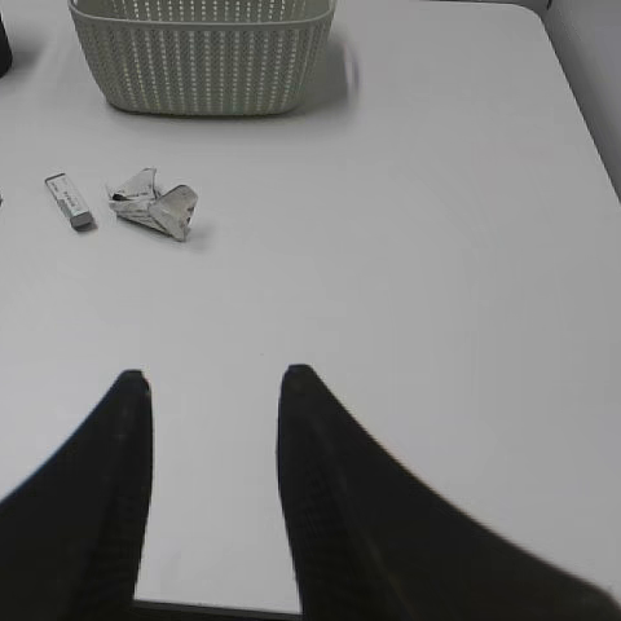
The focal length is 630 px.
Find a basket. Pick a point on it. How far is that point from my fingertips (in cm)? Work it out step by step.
Where the fingertips would meet: pixel (219, 420), depth: about 12.1 cm
Basket: pixel (163, 57), depth: about 48.1 cm
Ahead = object depth - fingertip depth = 48.1 - 12.1 = 36.0 cm
Right of the fingertips: about -4.5 cm
Down from the fingertips: about -19.9 cm
Total distance = sqrt(ahead^2 + right^2 + down^2) = sqrt(36.0^2 + (-4.5)^2 + (-19.9)^2) = 41.4 cm
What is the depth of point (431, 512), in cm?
7.4
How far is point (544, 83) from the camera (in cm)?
56.2
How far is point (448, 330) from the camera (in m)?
0.404
